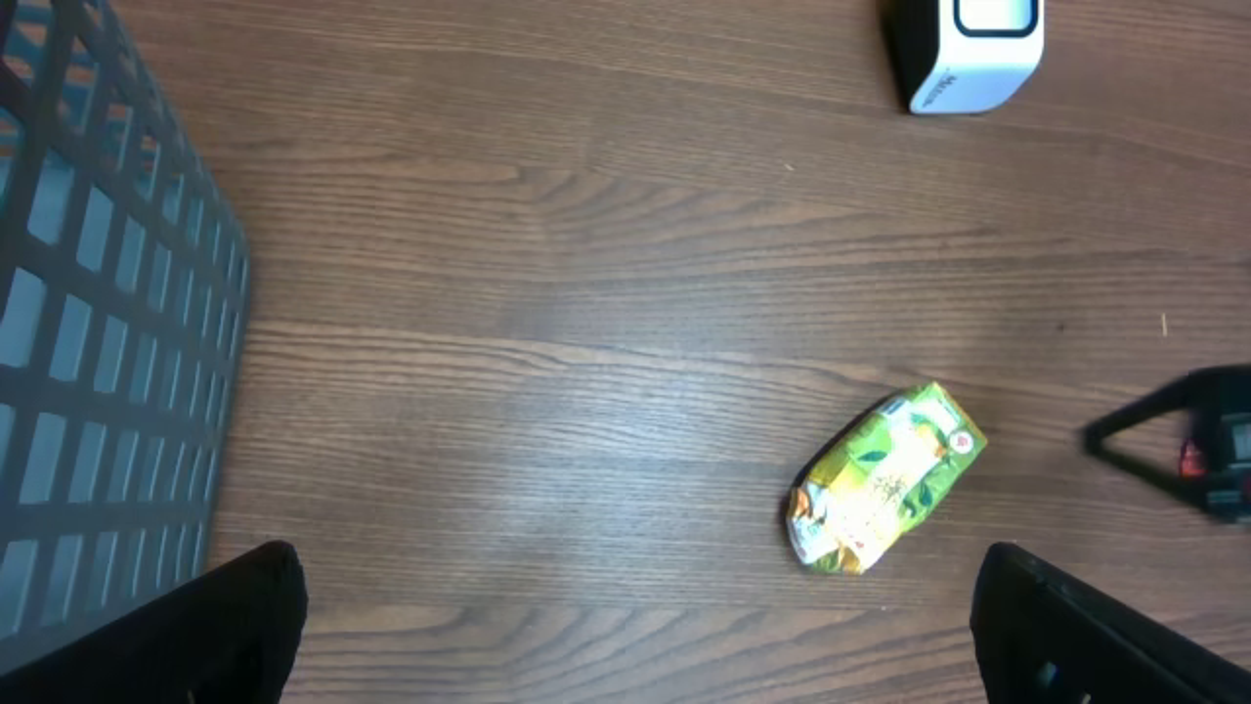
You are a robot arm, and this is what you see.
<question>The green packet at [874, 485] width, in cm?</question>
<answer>6.7 centimeters</answer>
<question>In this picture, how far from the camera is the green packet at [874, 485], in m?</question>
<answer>0.388 meters</answer>
